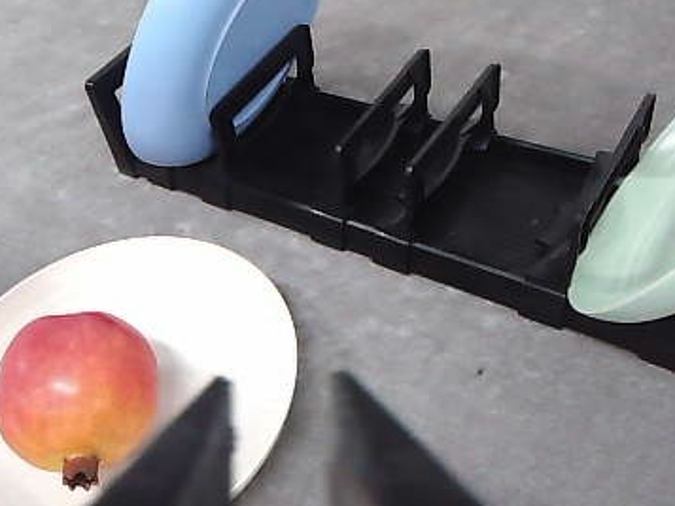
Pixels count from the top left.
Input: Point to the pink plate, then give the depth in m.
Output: I don't see the pink plate anywhere in the frame.
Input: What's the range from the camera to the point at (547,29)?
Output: ~0.643 m
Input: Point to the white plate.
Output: (208,318)
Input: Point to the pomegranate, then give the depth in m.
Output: (78,389), 0.395 m
